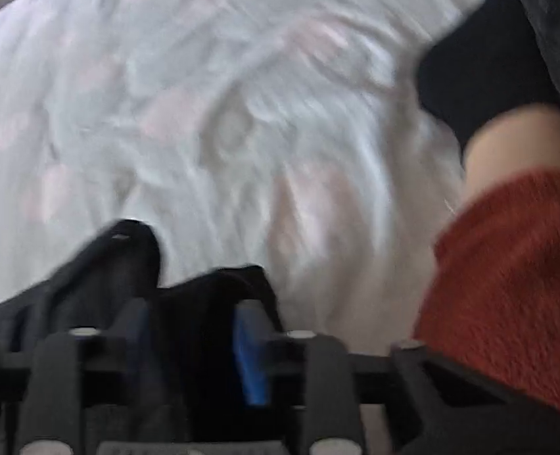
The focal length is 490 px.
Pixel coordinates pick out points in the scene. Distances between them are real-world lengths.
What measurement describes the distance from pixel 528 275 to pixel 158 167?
0.319m

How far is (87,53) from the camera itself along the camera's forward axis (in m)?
0.599

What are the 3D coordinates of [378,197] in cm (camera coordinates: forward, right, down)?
(31.5, 6.4, -1.9)

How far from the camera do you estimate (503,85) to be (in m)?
0.271

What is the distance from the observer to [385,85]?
364mm

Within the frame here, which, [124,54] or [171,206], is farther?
[124,54]

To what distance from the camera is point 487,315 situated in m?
0.171

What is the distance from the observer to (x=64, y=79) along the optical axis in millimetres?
584

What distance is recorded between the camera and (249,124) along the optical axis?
0.397m

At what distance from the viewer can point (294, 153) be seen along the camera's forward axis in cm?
36.3

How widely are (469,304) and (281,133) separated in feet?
0.765

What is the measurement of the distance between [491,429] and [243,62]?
421 millimetres

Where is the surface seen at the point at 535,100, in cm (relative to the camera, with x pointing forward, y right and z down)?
(25.2, 15.0, -6.9)

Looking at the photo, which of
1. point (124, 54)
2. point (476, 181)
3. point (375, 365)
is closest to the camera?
point (375, 365)

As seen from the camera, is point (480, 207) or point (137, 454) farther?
point (480, 207)

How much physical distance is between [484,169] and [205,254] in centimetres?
19.2

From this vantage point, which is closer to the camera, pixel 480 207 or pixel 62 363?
pixel 62 363

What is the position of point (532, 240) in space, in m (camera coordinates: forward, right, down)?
(0.178, 0.101, 0.006)

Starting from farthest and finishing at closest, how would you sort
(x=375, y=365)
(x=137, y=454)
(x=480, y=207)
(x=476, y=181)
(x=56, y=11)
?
(x=56, y=11)
(x=476, y=181)
(x=480, y=207)
(x=375, y=365)
(x=137, y=454)

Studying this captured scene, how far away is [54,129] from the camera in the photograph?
522 millimetres

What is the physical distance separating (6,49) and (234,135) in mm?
668

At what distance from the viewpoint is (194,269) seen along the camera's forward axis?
33.7cm

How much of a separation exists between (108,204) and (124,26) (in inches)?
12.38
